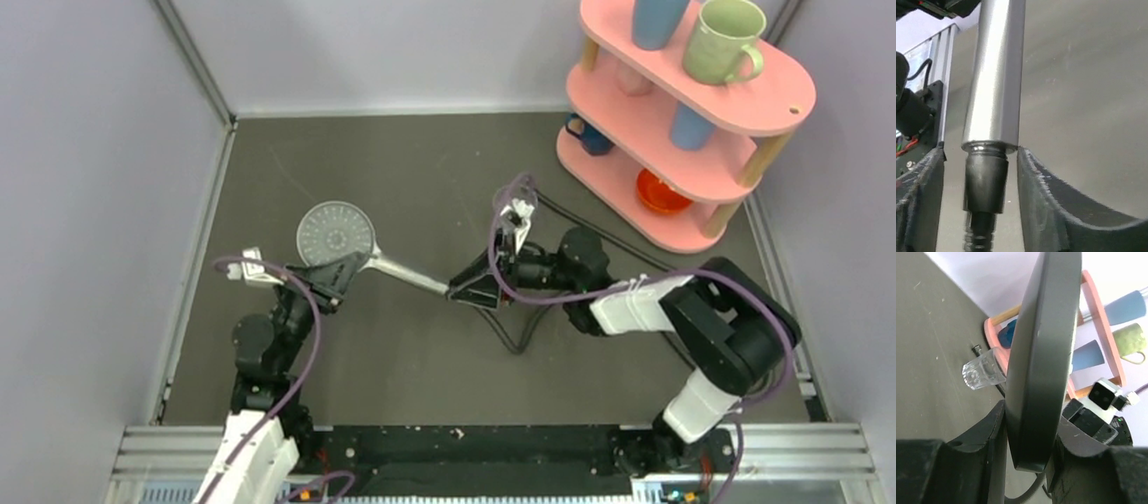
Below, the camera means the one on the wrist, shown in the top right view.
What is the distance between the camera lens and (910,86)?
0.59 metres

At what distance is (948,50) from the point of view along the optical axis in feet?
2.03

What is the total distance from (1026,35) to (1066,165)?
274mm

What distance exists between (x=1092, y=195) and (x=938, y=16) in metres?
0.22

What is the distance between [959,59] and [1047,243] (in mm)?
539

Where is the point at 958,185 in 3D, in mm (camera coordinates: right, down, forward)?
(-82, 76, 377)

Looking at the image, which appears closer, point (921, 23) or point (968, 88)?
point (968, 88)

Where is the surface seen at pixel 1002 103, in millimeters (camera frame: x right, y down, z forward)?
(-11, -12, 152)

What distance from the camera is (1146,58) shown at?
351 mm

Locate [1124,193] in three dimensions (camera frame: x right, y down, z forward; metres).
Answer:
(0.090, 0.060, 0.275)

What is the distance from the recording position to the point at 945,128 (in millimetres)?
461

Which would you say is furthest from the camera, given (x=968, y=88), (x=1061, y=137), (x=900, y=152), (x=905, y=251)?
(x=968, y=88)

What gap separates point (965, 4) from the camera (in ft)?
0.82

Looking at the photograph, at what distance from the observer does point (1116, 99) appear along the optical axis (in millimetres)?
338

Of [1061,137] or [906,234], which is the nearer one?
[906,234]

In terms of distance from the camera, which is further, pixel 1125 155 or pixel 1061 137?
pixel 1061 137

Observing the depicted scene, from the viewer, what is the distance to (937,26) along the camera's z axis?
2.250 feet

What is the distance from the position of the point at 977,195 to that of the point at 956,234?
22.3cm

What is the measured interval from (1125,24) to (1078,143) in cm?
18.6

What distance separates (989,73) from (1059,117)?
21.4 cm

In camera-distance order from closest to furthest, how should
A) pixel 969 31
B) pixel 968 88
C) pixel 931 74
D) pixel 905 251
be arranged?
pixel 905 251 < pixel 968 88 < pixel 931 74 < pixel 969 31

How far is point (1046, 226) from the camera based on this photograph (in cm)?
7.6

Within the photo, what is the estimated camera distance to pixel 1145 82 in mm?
333
